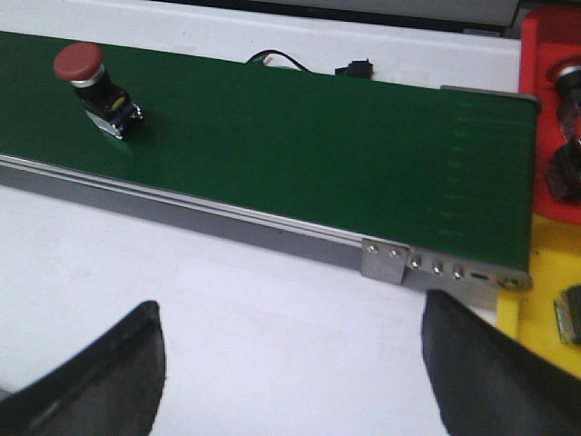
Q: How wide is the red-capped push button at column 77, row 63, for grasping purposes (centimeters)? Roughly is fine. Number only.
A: 4
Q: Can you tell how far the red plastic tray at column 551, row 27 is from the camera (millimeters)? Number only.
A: 470
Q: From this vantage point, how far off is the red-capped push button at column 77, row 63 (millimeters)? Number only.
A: 343
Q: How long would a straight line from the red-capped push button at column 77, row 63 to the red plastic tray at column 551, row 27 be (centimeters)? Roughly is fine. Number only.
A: 46
